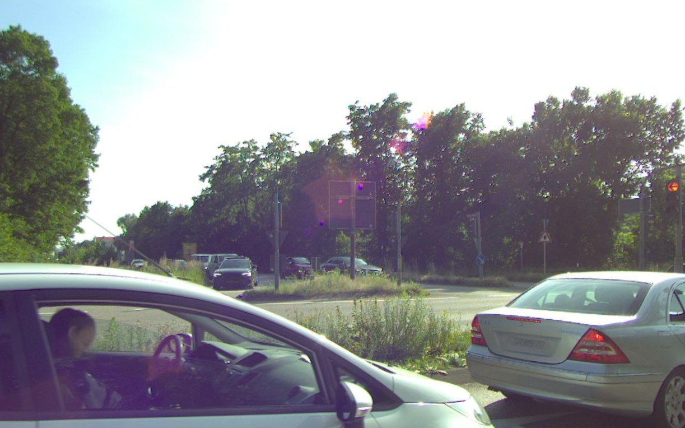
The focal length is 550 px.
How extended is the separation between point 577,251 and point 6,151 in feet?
169

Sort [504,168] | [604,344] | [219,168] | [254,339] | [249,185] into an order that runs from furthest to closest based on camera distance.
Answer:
[219,168]
[249,185]
[504,168]
[604,344]
[254,339]

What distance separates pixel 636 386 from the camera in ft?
16.0

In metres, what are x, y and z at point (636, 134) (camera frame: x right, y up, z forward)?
(21.62, 5.57, 44.49)

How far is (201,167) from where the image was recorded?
7506cm

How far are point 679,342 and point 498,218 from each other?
4479 centimetres

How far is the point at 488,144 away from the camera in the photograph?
46.9 m

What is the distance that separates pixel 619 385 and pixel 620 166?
46783 millimetres

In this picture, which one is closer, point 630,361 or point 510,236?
point 630,361

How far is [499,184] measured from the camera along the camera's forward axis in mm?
48971

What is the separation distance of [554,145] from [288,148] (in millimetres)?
32109

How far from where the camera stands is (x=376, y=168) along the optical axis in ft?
166

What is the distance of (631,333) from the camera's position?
4865mm

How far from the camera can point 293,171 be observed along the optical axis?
63342 millimetres

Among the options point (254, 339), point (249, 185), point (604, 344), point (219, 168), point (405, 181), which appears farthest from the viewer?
point (219, 168)

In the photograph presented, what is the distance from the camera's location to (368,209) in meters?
22.8

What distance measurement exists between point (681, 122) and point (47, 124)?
168 feet

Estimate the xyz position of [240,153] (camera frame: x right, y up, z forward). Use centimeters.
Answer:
(-1270, 714, 6781)

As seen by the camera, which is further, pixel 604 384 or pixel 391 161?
pixel 391 161

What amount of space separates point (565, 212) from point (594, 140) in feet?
19.0

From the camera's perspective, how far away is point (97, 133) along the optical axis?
63948mm

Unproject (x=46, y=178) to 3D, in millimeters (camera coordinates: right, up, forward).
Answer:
(-27728, 3288, 49301)
